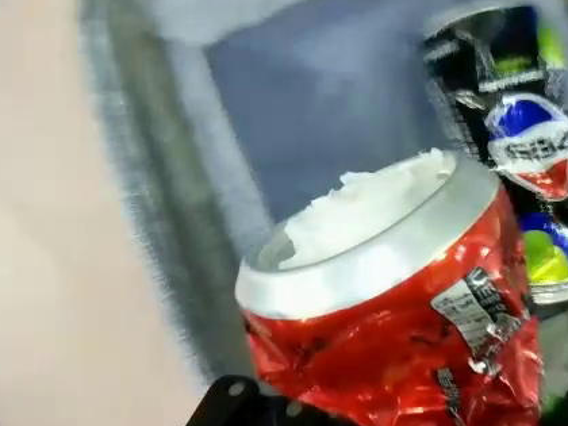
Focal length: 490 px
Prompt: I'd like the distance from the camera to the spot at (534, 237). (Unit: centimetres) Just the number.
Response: 18.0

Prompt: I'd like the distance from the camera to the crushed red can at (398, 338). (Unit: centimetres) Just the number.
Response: 8.7

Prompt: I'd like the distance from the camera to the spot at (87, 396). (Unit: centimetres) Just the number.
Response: 34.1

